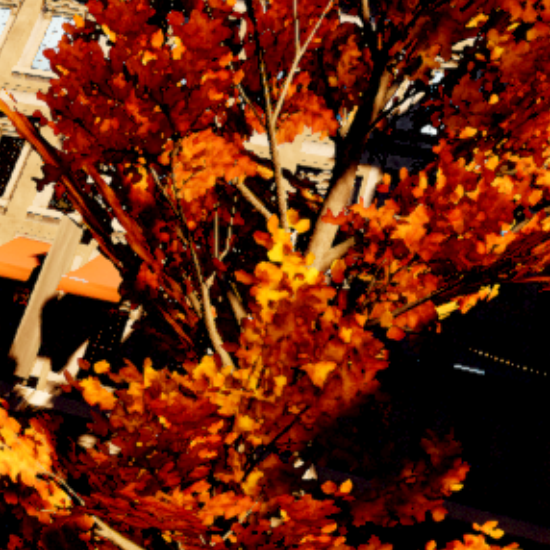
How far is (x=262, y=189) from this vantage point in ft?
19.4

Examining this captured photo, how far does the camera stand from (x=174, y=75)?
3287mm

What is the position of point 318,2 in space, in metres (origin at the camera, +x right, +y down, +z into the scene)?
(0.30, -1.85, 4.24)

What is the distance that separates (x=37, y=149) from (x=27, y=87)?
32.0ft

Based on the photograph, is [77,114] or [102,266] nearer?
[77,114]

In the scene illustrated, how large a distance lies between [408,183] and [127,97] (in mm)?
1919

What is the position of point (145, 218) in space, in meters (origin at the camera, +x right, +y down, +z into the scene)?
(-0.85, -0.37, 4.12)

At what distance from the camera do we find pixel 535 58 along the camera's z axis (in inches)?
172

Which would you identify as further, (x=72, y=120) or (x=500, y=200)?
(x=72, y=120)

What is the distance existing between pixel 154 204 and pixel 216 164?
58 centimetres

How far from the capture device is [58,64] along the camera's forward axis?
440 centimetres

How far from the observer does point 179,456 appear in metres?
3.21

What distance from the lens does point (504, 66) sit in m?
4.46

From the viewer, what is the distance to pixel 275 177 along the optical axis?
178 inches

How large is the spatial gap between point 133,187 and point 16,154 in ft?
33.0

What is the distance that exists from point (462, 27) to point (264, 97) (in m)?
1.58

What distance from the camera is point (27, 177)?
12456 millimetres

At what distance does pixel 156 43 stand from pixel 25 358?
27.8 ft

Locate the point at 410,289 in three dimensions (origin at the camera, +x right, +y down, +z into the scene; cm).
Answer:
(89, 10, 397)

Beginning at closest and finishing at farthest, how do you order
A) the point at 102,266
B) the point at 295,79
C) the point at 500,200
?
the point at 500,200 < the point at 295,79 < the point at 102,266

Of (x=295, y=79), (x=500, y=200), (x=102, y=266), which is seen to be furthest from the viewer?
(x=102, y=266)

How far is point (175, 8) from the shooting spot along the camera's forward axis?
486cm

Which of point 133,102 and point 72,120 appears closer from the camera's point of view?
point 133,102
